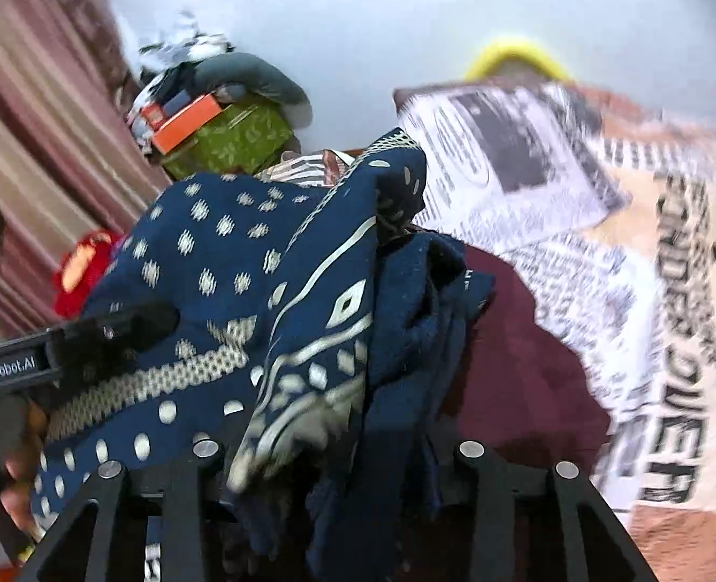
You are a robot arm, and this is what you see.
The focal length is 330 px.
Input: Between the spot at 462,228 and the spot at 378,33, which is at greater depth?
A. the spot at 378,33
B. the spot at 462,228
Output: A.
Input: How far is it from the spot at 442,40 over to the spot at 613,321?
A. 81.0 inches
B. 43.5 inches
Output: B.
Input: Which one is less deep in the scene, the spot at 184,47 or the spot at 442,40?
A. the spot at 184,47
B. the spot at 442,40
Output: B.
